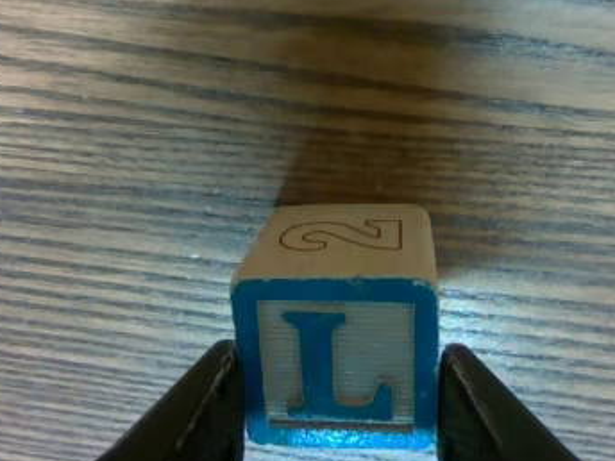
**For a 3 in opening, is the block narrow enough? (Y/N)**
Y

